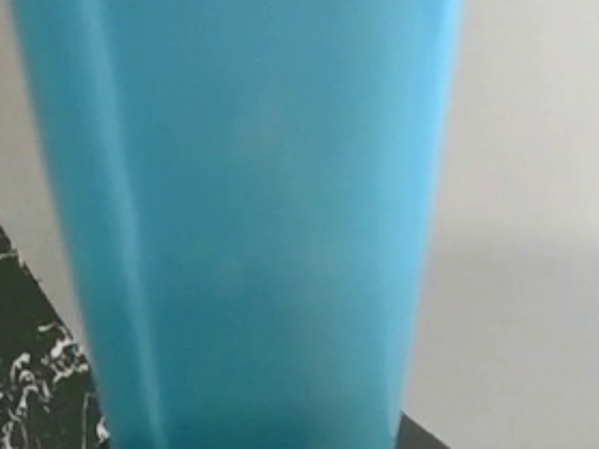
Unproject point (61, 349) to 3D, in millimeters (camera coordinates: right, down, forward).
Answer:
(-205, 107, 719)

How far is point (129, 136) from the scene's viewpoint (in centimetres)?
4.8

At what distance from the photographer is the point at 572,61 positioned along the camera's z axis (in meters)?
0.60

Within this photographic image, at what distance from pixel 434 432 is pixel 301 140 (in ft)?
2.49

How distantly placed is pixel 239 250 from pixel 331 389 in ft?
0.05

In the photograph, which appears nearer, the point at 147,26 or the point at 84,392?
the point at 147,26

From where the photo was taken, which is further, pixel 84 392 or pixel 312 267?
pixel 84 392

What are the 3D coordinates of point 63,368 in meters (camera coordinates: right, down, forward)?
(-0.202, 0.123, 0.712)

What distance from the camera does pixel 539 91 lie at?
61.4 centimetres

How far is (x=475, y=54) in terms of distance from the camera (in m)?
0.61

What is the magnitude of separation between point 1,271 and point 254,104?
2.194 ft

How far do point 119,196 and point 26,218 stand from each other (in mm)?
680

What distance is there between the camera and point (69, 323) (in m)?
0.74

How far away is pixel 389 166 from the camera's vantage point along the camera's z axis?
5.4cm

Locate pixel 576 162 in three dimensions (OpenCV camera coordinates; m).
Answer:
(0.209, -0.047, 0.638)

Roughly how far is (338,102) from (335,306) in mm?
15

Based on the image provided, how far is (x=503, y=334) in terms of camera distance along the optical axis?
71.8cm

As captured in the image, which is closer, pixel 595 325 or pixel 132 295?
pixel 132 295

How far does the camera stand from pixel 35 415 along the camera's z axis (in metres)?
0.65

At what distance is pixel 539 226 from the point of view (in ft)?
2.19
